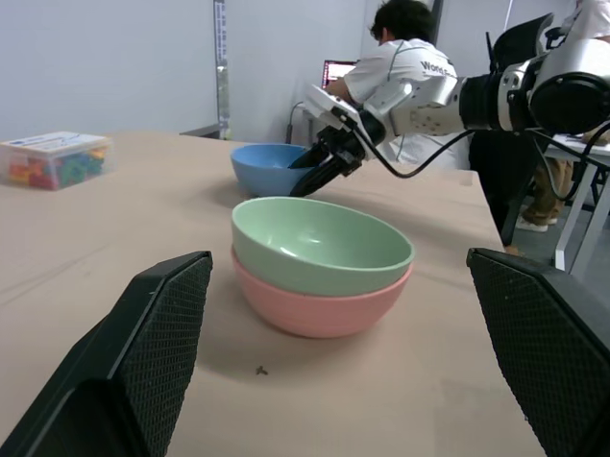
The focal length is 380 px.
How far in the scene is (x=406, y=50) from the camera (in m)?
1.259

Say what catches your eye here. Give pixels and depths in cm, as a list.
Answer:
- salmon-pink plastic bowl (320, 307): 22.1 cm

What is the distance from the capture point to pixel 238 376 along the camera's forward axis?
0.770 ft

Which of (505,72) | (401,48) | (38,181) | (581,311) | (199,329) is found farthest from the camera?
(401,48)

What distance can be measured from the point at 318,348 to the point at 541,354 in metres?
0.200

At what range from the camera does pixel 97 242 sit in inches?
15.34

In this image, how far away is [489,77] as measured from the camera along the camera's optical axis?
0.387 m

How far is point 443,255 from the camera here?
39.1cm

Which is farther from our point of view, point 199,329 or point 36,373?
point 36,373

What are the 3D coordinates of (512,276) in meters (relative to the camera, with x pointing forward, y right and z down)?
(0.080, 0.044, 0.010)

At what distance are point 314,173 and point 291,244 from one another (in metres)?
0.157

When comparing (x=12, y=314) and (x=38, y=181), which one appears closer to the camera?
(x=12, y=314)

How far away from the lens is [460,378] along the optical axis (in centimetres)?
23.9

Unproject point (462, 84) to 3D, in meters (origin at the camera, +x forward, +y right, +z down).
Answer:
(0.408, 0.171, -0.156)

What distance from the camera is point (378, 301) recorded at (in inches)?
9.06

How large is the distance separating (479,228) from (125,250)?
1.315ft

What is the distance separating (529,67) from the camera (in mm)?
362

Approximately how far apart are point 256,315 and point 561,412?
23.8 cm
